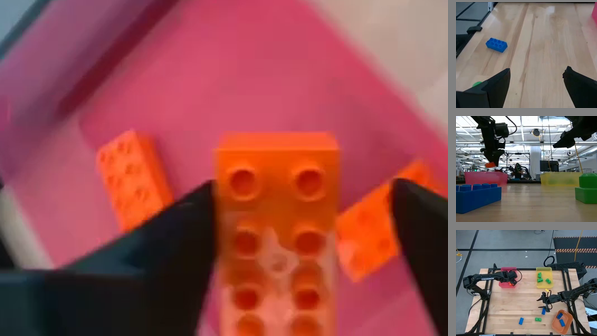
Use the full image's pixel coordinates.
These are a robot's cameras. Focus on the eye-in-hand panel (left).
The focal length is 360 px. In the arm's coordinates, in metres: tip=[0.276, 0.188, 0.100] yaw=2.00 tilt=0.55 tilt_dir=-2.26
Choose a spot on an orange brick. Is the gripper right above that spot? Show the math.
Orange brick: at (275, 226)
Going straight down, the gripper lands at: (308, 202)
Gap right in the picture ≈ -0.006 m
Gap up in the picture ≈ -0.006 m
Picture right, in the arm's axes = (cos(yaw), sin(yaw)) = (cos(2.00), sin(2.00)) = (-0.416, 0.909)
Picture up, in the arm's axes = (-sin(yaw), cos(yaw)) = (-0.909, -0.416)
Move = gap right · picture right + gap up · picture up = -0.006 · (-0.416, 0.909) + (-0.006) · (-0.909, -0.416) = (0.008, -0.003) m
Goal = tip + move = (0.276, 0.188) + (0.008, -0.003) = (0.284, 0.185) m
Distance to move = √(0.008² + (-0.003)²) = 0.009 m
Lined up (within 0.02 m)? 0.009 < 0.02, so yes
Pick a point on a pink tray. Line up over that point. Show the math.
Pink tray: at (249, 67)
Going straight down, the gripper lands at: (308, 202)
Gap right in the picture ≈ -0.056 m
Gap up in the picture ≈ 0.084 m
Picture right, in the arm's axes = (cos(yaw), sin(yaw)) = (cos(2.00), sin(2.00)) = (-0.416, 0.909)
Picture up, in the arm's axes = (-sin(yaw), cos(yaw)) = (-0.909, -0.416)
Move = gap right · picture right + gap up · picture up = -0.056 · (-0.416, 0.909) + 0.084 · (-0.909, -0.416) = (-0.053, -0.086) m
Goal = tip + move = (0.276, 0.188) + (-0.053, -0.086) = (0.223, 0.102) m
Distance to move = √((-0.053)² + (-0.086)²) = 0.101 m
Lined up before the move (within 0.02 m)? 0.101 ≥ 0.02, so no
